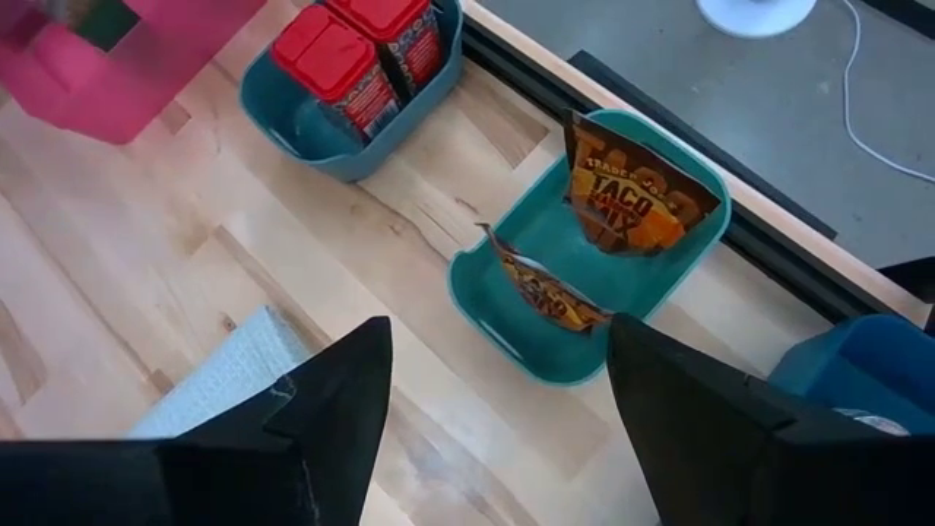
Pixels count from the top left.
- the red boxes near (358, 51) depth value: 29.1 centimeters
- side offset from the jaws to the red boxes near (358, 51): left by 7.6 centimeters
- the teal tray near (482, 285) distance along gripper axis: 20.4 centimeters
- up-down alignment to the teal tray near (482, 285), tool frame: down by 7.5 centimeters
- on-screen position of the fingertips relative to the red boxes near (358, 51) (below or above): below
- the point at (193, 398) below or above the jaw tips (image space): below
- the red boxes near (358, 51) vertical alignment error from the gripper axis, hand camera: up by 7.3 centimeters
